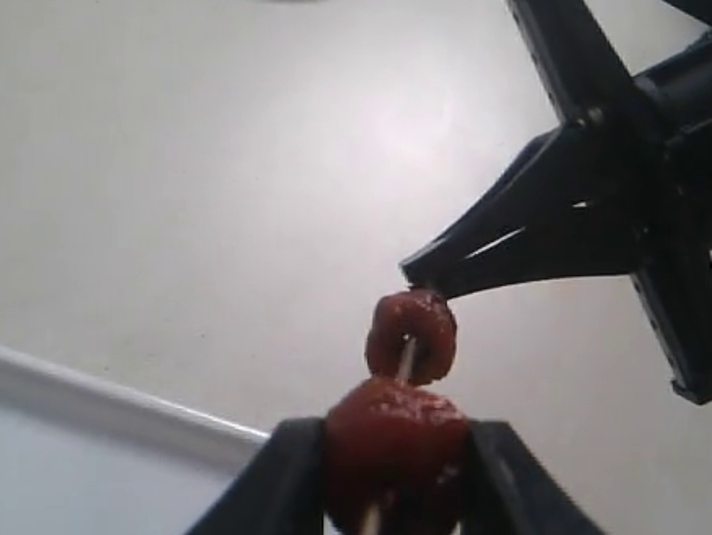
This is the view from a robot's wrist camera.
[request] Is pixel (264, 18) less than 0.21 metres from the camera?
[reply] No.
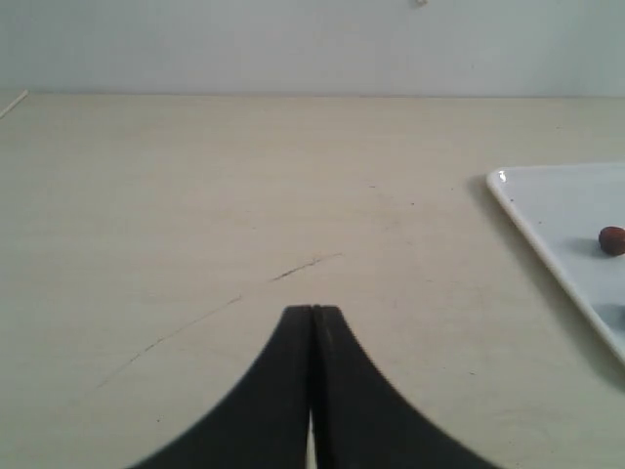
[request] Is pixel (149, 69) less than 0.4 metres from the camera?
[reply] No.
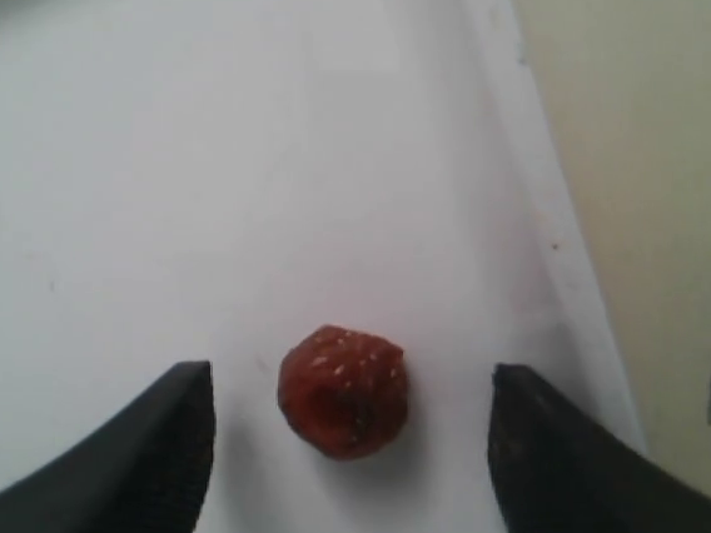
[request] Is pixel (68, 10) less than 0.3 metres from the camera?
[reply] Yes.
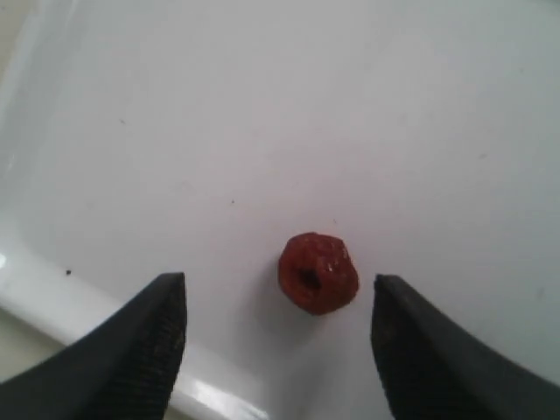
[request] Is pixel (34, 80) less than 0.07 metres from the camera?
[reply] No.
